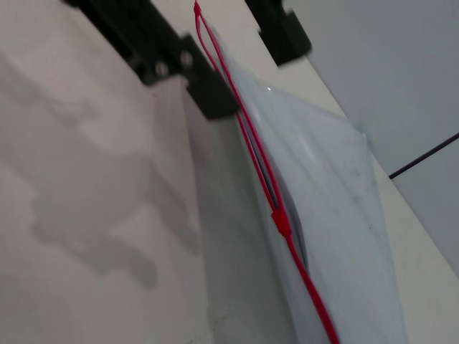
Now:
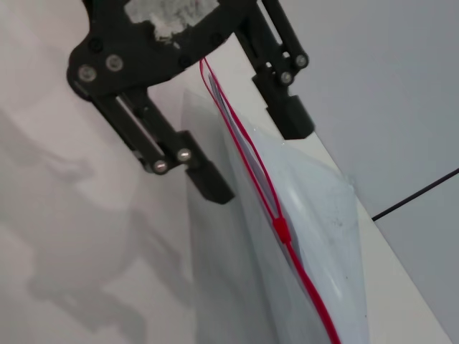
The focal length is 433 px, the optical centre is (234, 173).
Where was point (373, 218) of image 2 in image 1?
[390, 176]
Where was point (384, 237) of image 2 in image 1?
[401, 195]
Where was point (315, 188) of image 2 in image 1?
[330, 143]
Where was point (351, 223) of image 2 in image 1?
[366, 179]
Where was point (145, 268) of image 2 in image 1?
[151, 215]
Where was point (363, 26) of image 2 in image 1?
out of view
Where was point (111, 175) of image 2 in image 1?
[116, 120]
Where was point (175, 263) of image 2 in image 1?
[183, 211]
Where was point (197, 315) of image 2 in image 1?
[205, 264]
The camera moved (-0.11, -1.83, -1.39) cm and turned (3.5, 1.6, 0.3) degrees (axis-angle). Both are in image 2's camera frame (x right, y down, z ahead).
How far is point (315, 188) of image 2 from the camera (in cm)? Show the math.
Match in image 1: (330, 143)
Lens distortion: small
Corrected for the turn = (330, 143) rotated by (-3.5, -1.6, -0.3) degrees = (317, 169)
Shift in y = 169 - 188 = -19 px
Pixels from centre = 169 - 173 = -4 px
Depth = (focal length * move down - pixels from centre * move ahead) / shift = (433 * (-1.83) - (-4) * (-1.39)) / (-19) = (-792.39 - 5.56) / (-19) = -797.95 / (-19) = 42.0 cm
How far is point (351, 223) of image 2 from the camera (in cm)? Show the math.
Match in image 1: (366, 179)
Lens distortion: small
Corrected for the turn = (366, 179) rotated by (-3.5, -1.6, -0.3) degrees = (353, 205)
Shift in y = 205 - 223 = -18 px
Pixels from centre = 205 - 173 = 32 px
Depth = (focal length * move down - pixels from centre * move ahead) / shift = (433 * (-1.83) - 32 * (-1.39)) / (-18) = (-792.39 - (-44.48)) / (-18) = -747.91 / (-18) = 41.6 cm
